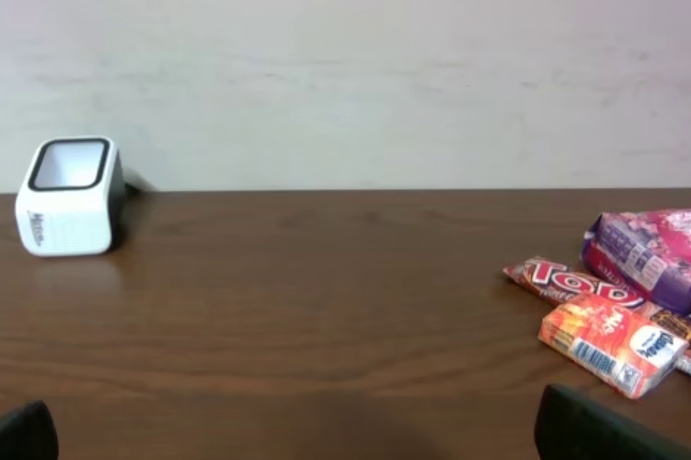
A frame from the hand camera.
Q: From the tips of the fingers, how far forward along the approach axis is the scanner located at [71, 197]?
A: 35.4 cm or so.
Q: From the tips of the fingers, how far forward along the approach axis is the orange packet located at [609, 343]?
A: 20.3 cm or so.
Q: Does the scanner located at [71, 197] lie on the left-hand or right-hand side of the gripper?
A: Left for the scanner located at [71, 197].
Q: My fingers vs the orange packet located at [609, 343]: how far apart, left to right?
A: Maybe 22.1 cm right.
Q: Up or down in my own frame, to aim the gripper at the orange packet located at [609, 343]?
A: Move the gripper down.
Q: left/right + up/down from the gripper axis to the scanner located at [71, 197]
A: It's 20.2 cm left and 5.7 cm down in the gripper's frame.
